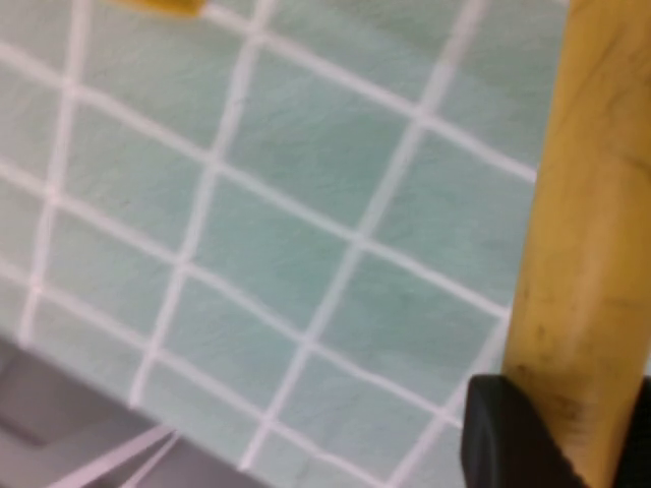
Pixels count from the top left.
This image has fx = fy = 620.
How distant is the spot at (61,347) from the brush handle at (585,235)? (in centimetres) 19.7 cm
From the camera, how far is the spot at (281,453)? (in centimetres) 22.4 cm
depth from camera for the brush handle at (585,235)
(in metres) 0.105 m
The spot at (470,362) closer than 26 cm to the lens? yes
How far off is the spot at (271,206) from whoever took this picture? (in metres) 0.185 m
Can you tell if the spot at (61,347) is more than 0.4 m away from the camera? no
